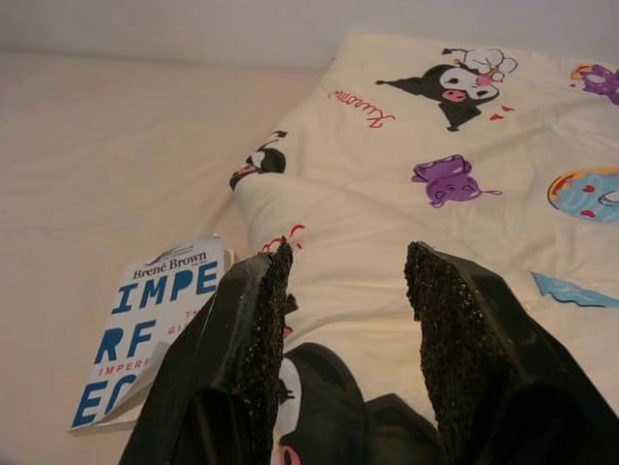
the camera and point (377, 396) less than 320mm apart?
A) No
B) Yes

B

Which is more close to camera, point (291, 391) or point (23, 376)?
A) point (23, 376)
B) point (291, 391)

B

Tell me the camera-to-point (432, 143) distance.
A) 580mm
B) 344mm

A

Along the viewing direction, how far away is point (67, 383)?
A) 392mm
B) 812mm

A

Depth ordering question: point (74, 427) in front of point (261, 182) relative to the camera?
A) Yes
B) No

A

